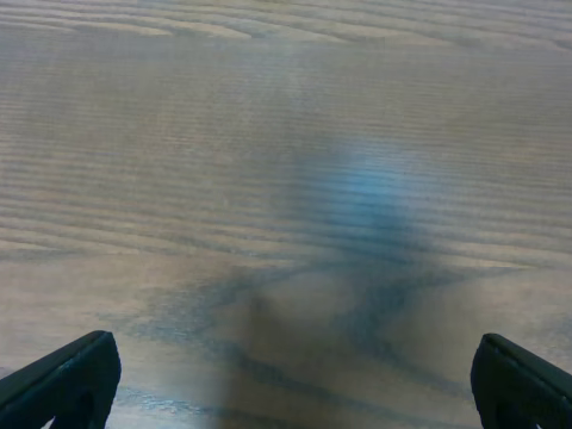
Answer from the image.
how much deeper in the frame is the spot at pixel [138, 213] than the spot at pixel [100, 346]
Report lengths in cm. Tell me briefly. About 14.0 cm further away.
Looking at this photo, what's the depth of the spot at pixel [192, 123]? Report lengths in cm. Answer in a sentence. It's 26.0 cm away.
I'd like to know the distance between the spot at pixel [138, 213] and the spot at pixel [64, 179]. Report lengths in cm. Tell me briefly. Around 5.5 cm.
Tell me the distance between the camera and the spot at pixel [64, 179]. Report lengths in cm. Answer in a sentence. Its depth is about 24.0 cm.
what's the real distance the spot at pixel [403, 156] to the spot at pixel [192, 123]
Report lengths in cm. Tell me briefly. Around 14.1 cm.
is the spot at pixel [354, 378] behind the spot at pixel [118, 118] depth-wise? no
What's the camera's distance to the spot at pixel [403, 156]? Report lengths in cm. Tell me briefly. 24.9 cm from the camera.
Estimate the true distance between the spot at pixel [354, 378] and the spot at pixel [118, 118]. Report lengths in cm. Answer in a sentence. I'd say 21.9 cm.
